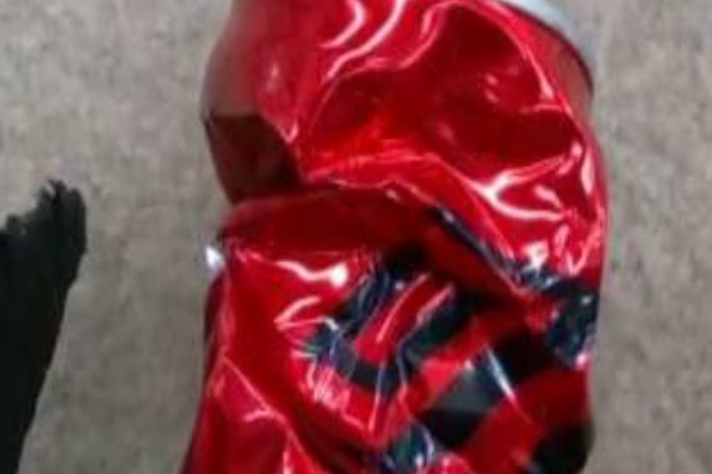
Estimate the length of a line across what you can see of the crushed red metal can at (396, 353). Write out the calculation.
True size: about 4.6 cm
Edges: (207, 347), (591, 361)
Size in pixels = sqrt((591 - 207)^2 + (361 - 347)^2) = 384 px
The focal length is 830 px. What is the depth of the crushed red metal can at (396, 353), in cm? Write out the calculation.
Depth = focal length * true size / size in pixels = 830 * 4.6 / 384 = 9.9 cm
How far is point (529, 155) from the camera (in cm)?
10.0
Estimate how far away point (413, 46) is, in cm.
10.0
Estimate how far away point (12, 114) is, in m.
0.144
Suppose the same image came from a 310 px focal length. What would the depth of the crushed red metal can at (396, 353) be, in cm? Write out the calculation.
Depth = focal length * true size / size in pixels = 310 * 4.6 / 384 = 3.7 cm
